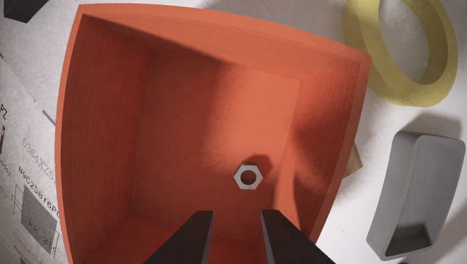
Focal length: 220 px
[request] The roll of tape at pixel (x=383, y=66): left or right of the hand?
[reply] right
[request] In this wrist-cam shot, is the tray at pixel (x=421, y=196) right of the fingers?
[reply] yes
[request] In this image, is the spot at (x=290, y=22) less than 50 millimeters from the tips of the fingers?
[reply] no
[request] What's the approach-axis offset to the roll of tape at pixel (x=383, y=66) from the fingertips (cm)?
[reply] About 3.2 centimeters, forward only.
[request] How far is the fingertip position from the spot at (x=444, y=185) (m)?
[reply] Around 0.195 meters to the spot at (x=444, y=185).
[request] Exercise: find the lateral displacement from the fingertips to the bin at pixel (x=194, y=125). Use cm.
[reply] Roughly 2.8 centimeters left for the bin at pixel (x=194, y=125).
